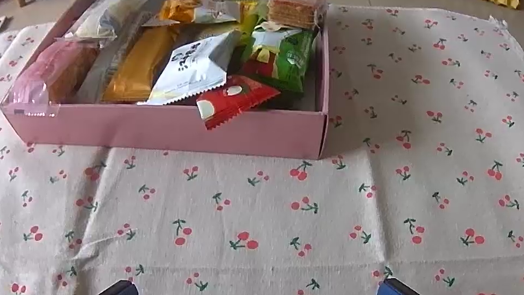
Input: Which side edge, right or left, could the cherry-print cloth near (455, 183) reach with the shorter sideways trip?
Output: Right
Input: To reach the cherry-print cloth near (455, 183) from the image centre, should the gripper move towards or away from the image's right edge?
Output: Towards
